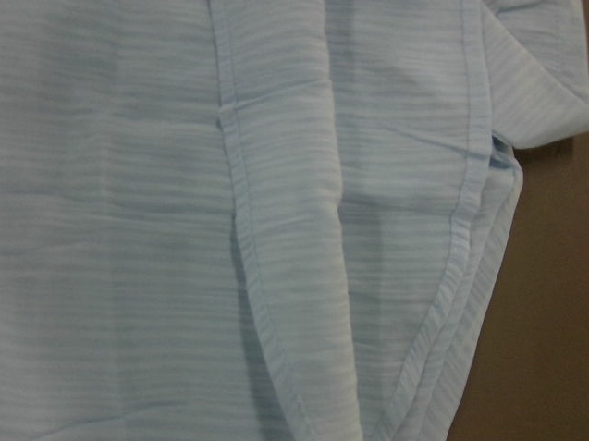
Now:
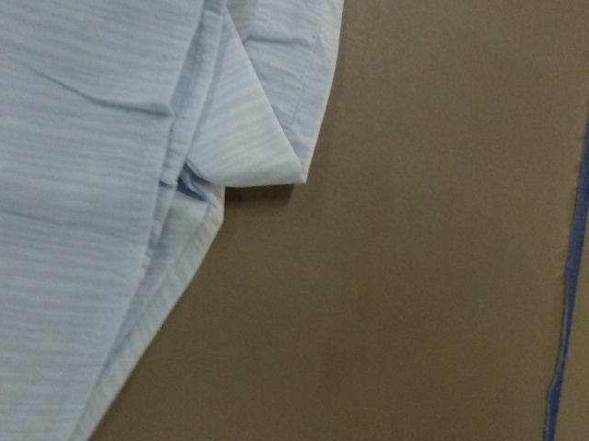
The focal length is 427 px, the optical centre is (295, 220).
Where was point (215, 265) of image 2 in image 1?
[527, 227]
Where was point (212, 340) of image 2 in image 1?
[542, 298]
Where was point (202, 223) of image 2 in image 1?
[512, 188]
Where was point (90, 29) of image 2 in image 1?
[368, 36]
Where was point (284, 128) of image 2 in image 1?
[557, 84]
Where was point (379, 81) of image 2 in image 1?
out of view
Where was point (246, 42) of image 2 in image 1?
[498, 15]
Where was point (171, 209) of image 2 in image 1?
[480, 181]
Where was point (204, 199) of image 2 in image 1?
[509, 165]
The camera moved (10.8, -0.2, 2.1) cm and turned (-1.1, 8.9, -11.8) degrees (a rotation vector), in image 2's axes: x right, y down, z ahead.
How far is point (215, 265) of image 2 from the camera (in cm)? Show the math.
In image 1: (527, 227)
Lens distortion: small
Corrected for the turn = (527, 227) rotated by (1.1, -8.9, 11.8) degrees = (442, 256)
Shift in x = 442 - 215 = 227 px
Pixels from centre = 442 - 295 = 147 px
Depth = (focal length * move right - pixels from centre * move ahead) / shift = (427 * 10.8 - 147 * 2.1) / 227 = (4611.6 - 308.7) / 227 = 4302.9 / 227 = 19.0 cm
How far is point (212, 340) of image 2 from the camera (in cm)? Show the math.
In image 1: (542, 298)
Lens distortion: small
Corrected for the turn = (542, 298) rotated by (1.1, -8.9, 11.8) degrees = (442, 323)
Shift in x = 442 - 212 = 230 px
Pixels from centre = 442 - 295 = 147 px
Depth = (focal length * move right - pixels from centre * move ahead) / shift = (427 * 10.8 - 147 * 2.1) / 230 = (4611.6 - 308.7) / 230 = 4302.9 / 230 = 18.7 cm
